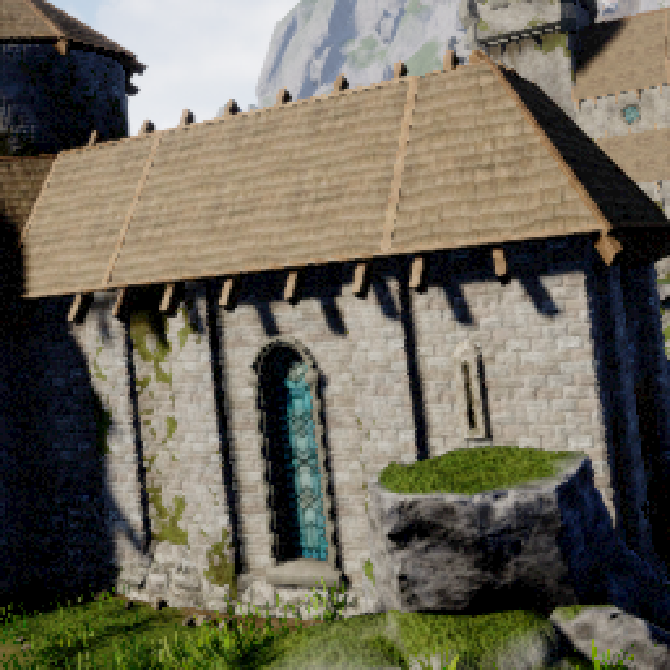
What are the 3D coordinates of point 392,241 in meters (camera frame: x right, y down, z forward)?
(0.95, -1.57, 13.26)

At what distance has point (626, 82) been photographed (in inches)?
1975

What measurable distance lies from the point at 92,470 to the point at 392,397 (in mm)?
7114

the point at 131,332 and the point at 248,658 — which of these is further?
the point at 131,332

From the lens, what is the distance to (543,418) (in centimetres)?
1281

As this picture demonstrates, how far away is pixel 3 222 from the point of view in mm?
18387

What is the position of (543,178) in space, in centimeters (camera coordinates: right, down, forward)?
(320, -243, 1233)

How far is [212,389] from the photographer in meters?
15.6

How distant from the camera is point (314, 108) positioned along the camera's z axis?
51.4 ft

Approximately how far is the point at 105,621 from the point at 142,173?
8532 millimetres

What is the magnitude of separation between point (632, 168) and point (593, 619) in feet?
141

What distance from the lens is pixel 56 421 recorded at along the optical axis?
59.0 feet

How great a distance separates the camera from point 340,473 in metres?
14.7

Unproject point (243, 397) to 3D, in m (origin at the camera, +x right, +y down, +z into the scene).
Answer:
(-1.61, 1.03, 15.56)

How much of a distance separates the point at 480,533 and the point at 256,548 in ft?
22.4

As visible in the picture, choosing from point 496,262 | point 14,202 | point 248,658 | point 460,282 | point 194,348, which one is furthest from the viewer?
point 14,202

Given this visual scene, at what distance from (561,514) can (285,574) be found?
6.80m

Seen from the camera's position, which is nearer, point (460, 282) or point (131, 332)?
point (460, 282)

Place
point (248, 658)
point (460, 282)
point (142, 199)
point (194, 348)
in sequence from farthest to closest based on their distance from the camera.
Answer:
1. point (142, 199)
2. point (194, 348)
3. point (460, 282)
4. point (248, 658)

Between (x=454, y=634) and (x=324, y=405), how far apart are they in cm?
545

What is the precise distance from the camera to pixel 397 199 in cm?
1355

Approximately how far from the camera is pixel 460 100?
1390 centimetres
